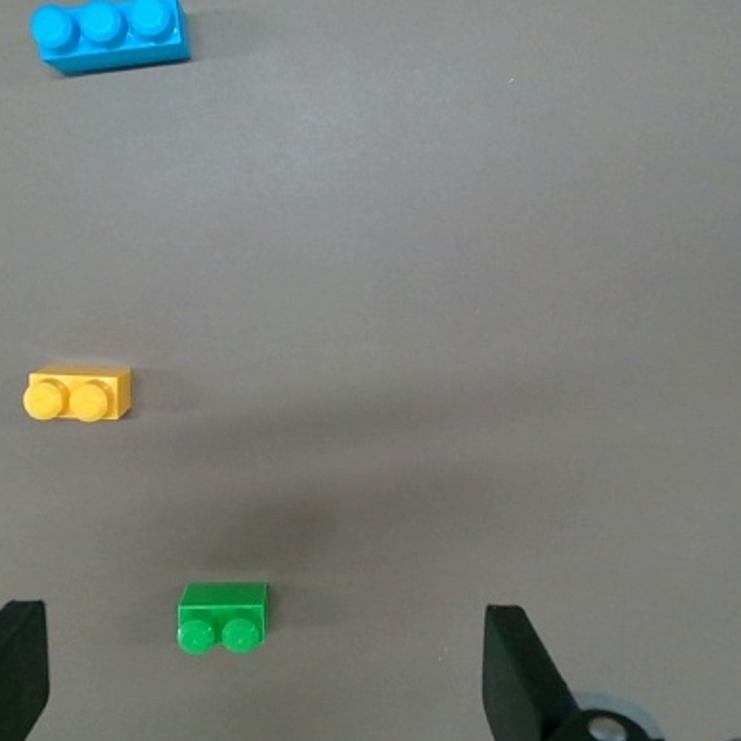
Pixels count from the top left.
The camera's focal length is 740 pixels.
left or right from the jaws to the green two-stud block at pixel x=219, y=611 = left
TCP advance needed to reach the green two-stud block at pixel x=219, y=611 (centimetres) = 36
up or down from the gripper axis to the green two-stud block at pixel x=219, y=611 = down
